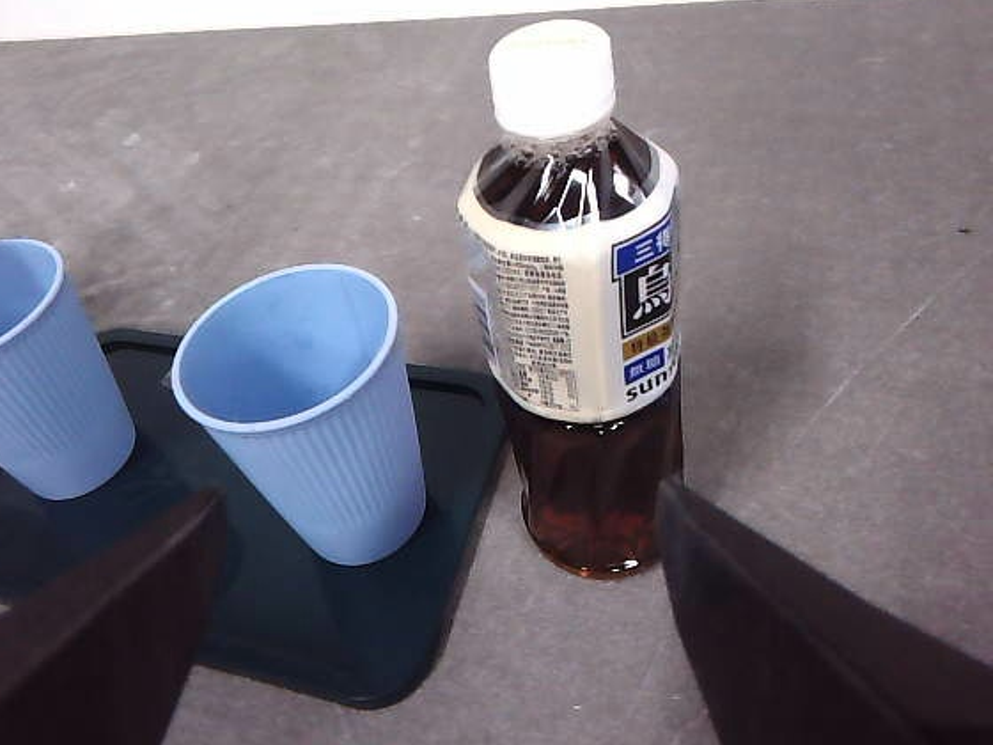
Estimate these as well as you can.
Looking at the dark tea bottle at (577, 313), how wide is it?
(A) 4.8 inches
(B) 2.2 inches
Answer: B
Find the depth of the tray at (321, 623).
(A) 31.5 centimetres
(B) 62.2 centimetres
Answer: A
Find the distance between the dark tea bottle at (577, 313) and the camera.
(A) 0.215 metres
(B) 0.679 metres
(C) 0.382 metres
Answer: A
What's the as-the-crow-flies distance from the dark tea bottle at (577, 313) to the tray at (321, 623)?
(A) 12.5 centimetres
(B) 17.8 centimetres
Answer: B
